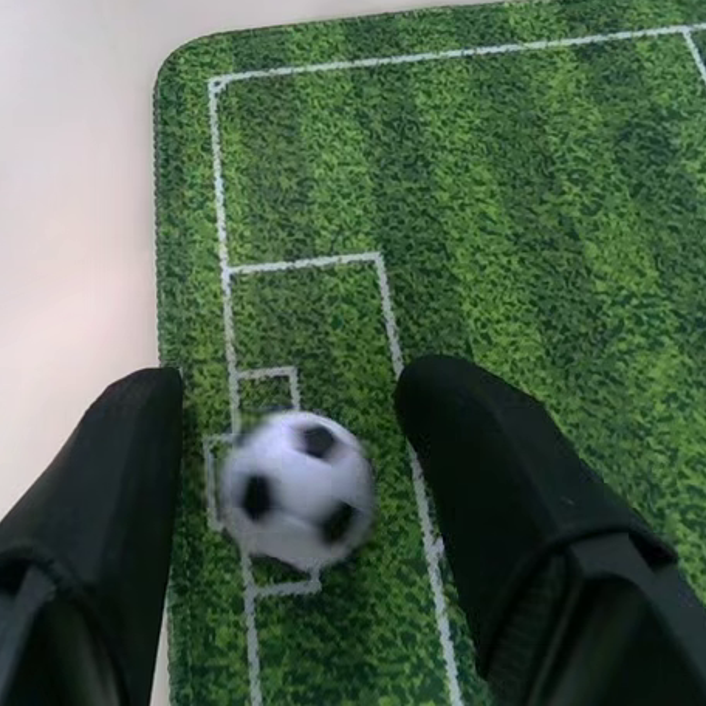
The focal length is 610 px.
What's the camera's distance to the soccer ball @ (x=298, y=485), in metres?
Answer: 0.086 metres or so.
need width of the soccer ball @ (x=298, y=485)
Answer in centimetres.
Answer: That'd be about 2.3 centimetres.
